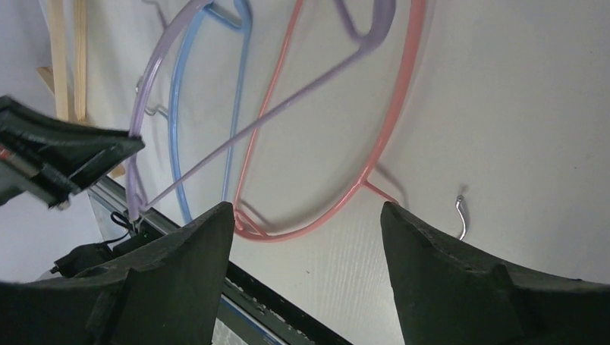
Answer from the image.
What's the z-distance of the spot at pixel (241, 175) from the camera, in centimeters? 37.1 centimeters from the camera.
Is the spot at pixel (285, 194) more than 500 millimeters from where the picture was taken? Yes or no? No
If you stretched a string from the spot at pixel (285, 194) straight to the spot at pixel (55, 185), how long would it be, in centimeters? About 22.7 centimeters.
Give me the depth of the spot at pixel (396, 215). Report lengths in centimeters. Looks like 12.3 centimeters.
